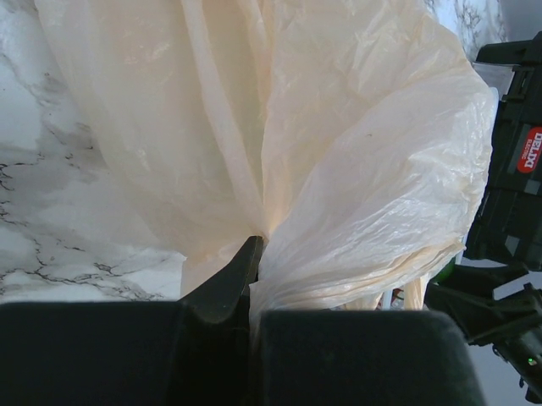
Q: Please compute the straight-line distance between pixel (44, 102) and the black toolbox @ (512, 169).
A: ~67.4 centimetres.
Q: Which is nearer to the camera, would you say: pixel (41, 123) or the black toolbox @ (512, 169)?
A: Pixel (41, 123).
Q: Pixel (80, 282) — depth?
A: ~24.0 centimetres.
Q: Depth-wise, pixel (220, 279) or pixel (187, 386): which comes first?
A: Pixel (187, 386).
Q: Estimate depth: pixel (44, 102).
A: ~19.6 centimetres.
